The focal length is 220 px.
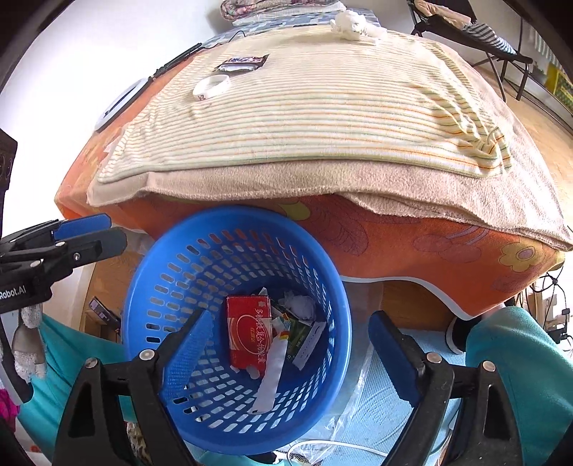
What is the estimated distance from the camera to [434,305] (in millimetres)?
355

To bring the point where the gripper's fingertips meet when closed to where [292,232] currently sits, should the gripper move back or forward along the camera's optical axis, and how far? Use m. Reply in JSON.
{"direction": "forward", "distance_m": 0.066}

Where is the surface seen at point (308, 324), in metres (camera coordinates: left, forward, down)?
(-0.035, 0.373, 0.133)

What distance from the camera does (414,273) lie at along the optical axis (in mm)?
242

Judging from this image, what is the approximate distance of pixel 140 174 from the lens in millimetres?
200

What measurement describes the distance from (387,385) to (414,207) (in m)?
0.355

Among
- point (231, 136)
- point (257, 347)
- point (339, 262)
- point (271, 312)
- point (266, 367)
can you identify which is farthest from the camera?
point (271, 312)

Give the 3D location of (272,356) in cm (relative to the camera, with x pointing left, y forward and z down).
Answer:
(2.4, 30.5, 16.3)

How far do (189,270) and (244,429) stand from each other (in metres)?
0.215

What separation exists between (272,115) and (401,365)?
216 millimetres

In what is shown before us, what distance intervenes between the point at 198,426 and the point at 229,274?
23.7 cm

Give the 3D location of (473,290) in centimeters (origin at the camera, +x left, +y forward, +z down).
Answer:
(-23.0, 19.9, 5.2)

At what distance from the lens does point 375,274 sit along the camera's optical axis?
0.273 meters

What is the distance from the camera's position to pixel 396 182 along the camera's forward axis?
0.445 ft

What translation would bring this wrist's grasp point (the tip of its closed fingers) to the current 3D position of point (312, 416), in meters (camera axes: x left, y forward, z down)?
(-0.017, 0.003, 0.091)

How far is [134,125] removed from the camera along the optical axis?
0.882 ft

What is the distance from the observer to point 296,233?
193mm

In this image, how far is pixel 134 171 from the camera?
0.656ft

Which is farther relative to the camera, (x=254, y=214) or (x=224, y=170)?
(x=254, y=214)

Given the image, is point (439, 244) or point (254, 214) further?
point (254, 214)

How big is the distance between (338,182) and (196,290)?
0.889ft

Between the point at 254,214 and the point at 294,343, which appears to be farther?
the point at 294,343

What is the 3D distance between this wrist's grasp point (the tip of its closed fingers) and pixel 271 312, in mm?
271

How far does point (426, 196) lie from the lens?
0.418ft

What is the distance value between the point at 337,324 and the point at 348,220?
8.2 cm

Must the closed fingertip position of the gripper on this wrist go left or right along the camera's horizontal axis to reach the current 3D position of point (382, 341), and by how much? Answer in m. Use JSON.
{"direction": "right", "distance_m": 0.043}

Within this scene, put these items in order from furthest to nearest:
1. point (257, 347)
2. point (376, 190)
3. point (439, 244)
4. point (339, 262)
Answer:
point (257, 347) > point (339, 262) > point (439, 244) > point (376, 190)
